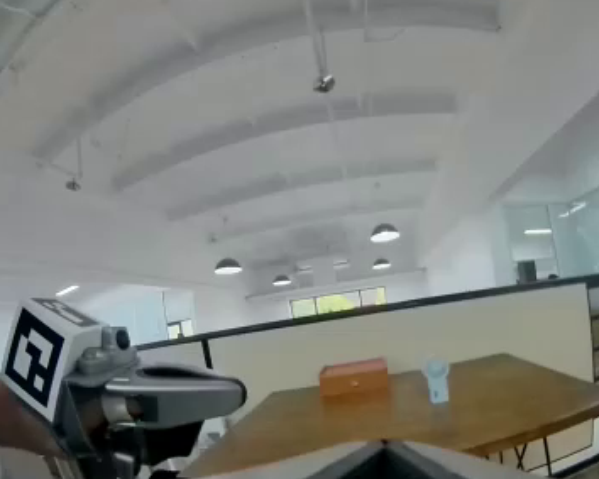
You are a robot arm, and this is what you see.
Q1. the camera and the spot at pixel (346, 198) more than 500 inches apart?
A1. No.

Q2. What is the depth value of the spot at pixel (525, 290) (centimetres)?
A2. 78 centimetres.

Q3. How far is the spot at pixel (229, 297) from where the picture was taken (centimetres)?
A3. 624 centimetres.

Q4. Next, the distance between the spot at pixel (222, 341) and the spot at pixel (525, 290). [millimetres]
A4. 1329 millimetres.

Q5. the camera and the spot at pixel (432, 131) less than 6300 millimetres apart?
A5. Yes.

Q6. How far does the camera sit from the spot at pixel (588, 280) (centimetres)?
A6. 70 centimetres.

